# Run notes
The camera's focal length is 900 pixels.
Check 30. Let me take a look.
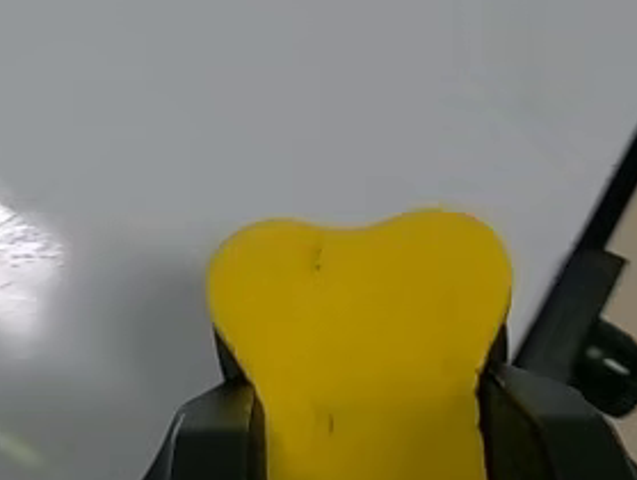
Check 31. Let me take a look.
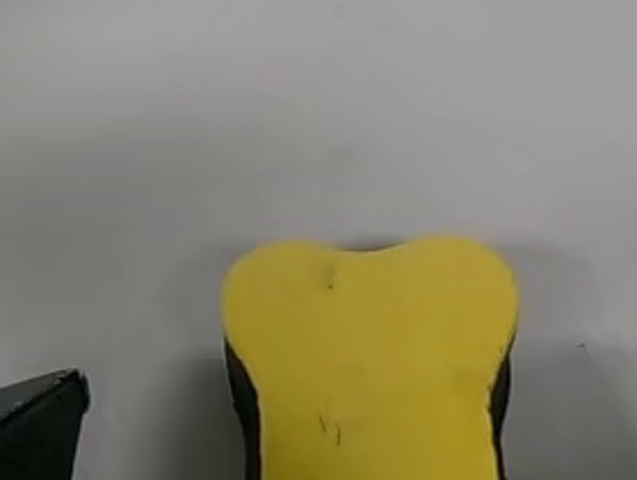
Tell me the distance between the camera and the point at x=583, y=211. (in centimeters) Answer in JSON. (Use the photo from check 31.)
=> {"value_cm": 13.6}
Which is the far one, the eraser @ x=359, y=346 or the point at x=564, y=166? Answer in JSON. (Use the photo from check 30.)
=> {"value": "point at x=564, y=166"}
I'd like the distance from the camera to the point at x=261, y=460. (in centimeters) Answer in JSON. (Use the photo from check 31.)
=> {"value_cm": 9.7}
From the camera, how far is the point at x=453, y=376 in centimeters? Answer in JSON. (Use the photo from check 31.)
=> {"value_cm": 10.3}
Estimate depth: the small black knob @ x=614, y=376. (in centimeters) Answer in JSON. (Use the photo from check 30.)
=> {"value_cm": 15.4}
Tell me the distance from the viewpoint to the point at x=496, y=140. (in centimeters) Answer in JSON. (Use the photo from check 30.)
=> {"value_cm": 16.2}
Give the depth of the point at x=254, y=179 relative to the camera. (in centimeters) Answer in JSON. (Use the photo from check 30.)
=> {"value_cm": 15.1}
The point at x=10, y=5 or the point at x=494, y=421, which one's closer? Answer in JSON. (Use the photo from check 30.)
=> {"value": "point at x=494, y=421"}
